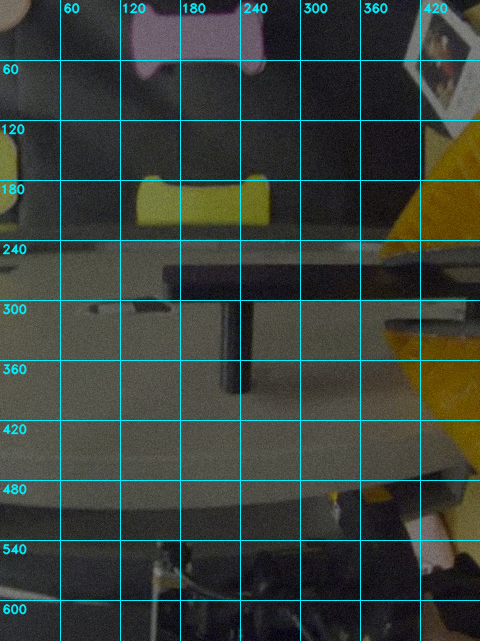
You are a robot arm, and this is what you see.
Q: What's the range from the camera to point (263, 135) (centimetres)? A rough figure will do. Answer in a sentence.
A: It's 75 cm away.
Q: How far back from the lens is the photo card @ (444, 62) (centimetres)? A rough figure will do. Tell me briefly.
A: 50 cm.
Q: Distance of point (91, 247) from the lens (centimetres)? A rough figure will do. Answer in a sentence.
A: The camera is 39 cm from point (91, 247).
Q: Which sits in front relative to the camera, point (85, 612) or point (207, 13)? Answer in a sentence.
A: It looks like point (207, 13) is nearer.
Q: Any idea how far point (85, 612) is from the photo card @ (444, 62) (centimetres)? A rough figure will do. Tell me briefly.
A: approx 136 cm
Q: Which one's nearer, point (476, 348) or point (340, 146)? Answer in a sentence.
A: The nearer one is point (476, 348).
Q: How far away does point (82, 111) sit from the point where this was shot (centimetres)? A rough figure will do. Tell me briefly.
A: Depth: 72 cm.
